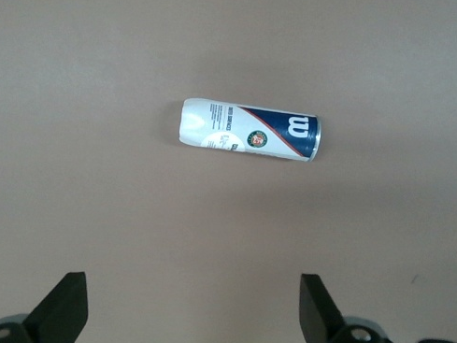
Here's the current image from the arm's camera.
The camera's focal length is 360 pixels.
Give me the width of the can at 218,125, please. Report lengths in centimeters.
Around 6.8 centimeters
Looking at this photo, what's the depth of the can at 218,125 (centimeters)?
Around 54.2 centimeters
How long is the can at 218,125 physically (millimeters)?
Around 210 millimeters
